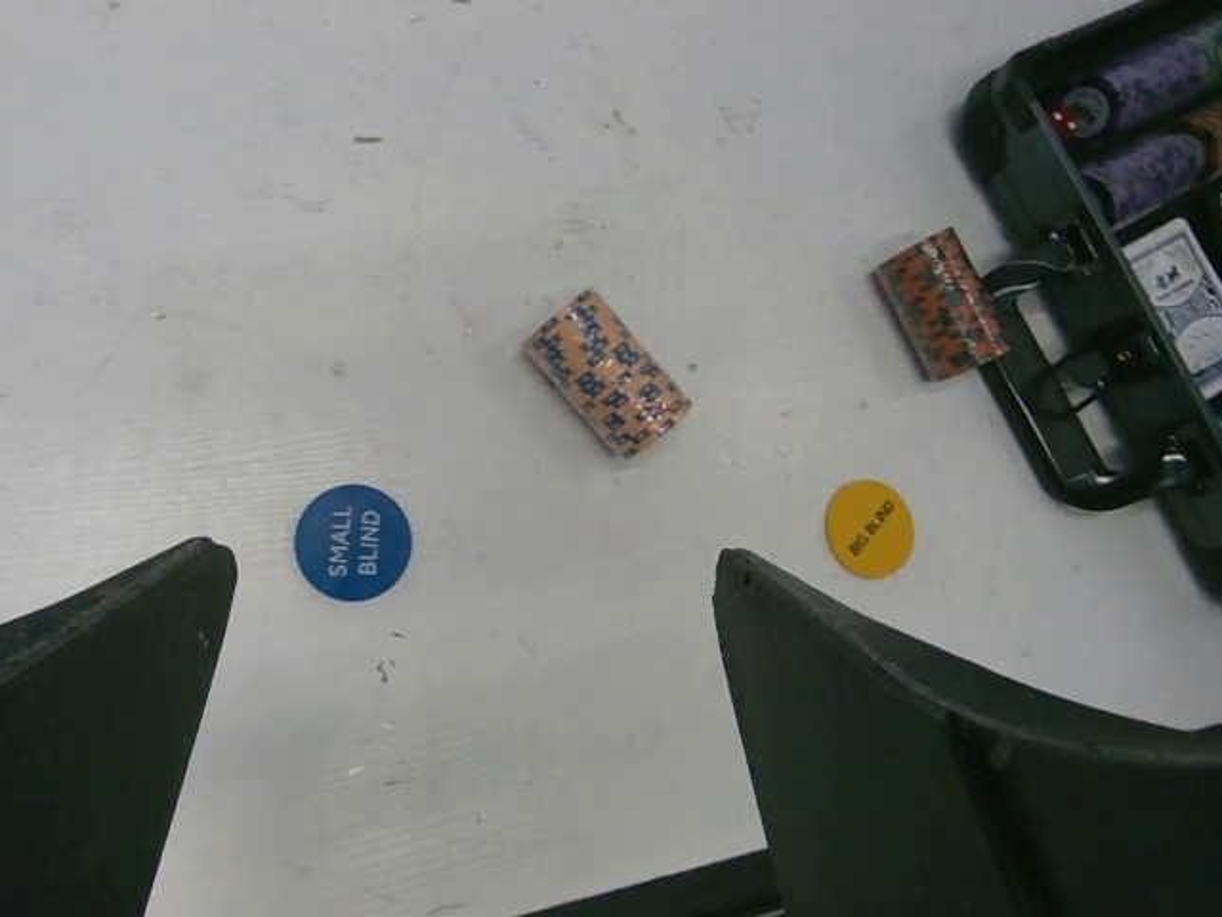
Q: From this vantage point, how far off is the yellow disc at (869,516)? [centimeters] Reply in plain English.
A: Relative to the camera, the yellow disc at (869,516) sits at a depth of 40.5 centimetres.
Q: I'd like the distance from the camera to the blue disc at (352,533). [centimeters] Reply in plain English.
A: In camera coordinates, the blue disc at (352,533) has a depth of 34.9 centimetres.
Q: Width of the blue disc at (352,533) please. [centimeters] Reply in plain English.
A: Measured across, the blue disc at (352,533) comes to 4.8 centimetres.
